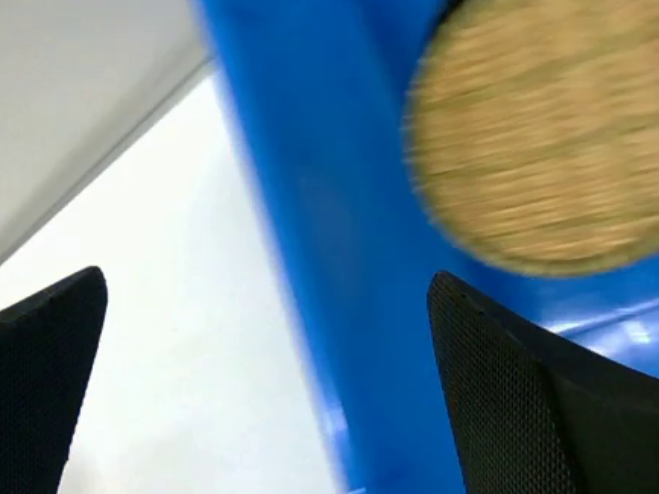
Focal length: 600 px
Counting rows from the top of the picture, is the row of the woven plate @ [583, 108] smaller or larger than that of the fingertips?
The row number is smaller for the woven plate @ [583, 108].
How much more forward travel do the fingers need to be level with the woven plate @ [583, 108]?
17.1 cm ahead.
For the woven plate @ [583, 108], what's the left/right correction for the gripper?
It's 16.7 cm to the right.
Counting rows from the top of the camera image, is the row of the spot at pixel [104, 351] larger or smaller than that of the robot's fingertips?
The row number is larger for the spot at pixel [104, 351].
